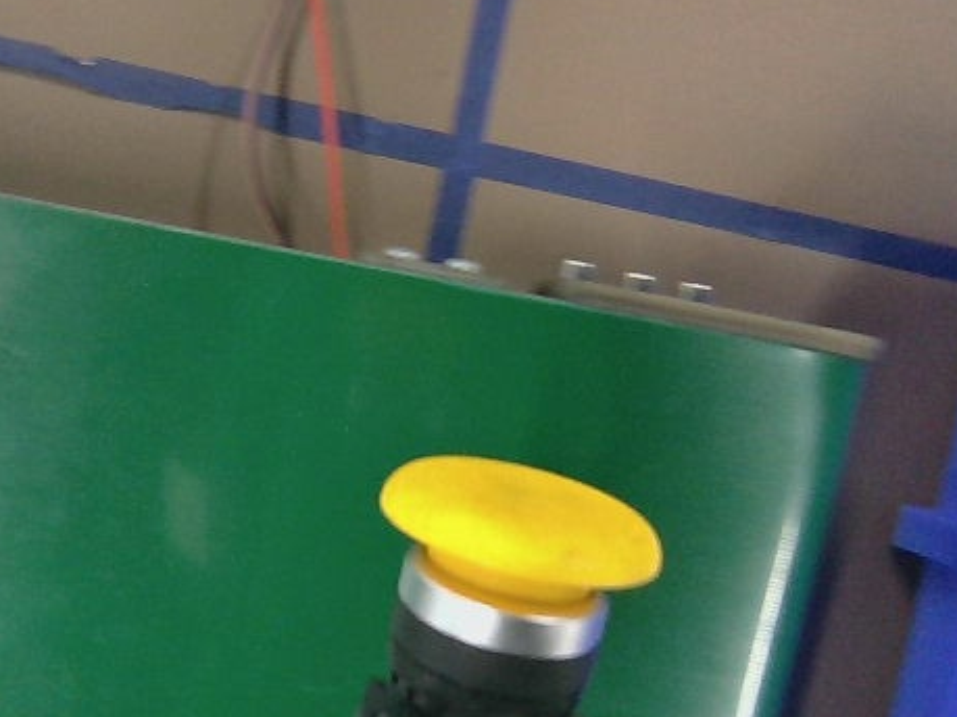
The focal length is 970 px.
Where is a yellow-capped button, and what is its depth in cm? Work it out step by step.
Position in the image: (522, 538)
Edge pixels: (381, 491), (648, 580)
Size in pixels = sqrt((648 - 381)^2 + (580 - 491)^2) = 281 px
Real size ≈ 4.0 cm
Depth = focal length * real size / size in pixels = 970 * 4.0 / 281 = 13.8 cm
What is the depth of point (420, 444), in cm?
21.6
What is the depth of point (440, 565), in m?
0.138
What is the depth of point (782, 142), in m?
0.287
